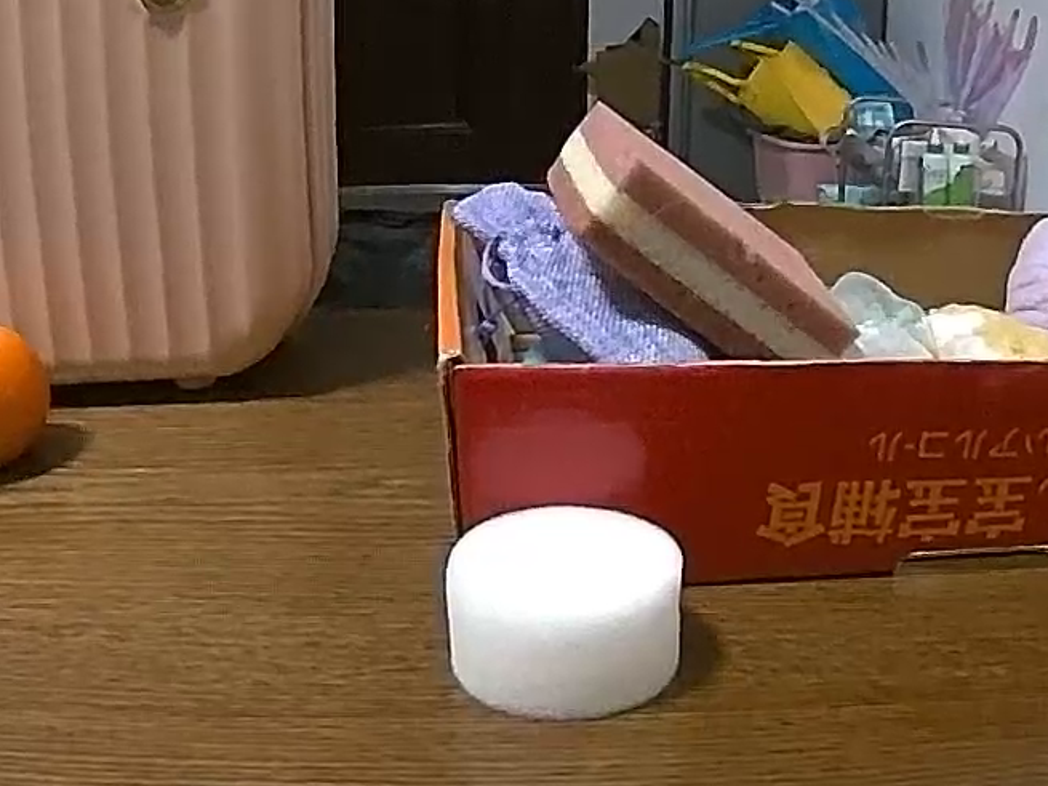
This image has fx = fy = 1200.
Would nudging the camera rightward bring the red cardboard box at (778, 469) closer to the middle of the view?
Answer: yes
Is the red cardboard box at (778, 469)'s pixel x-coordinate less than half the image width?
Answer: no
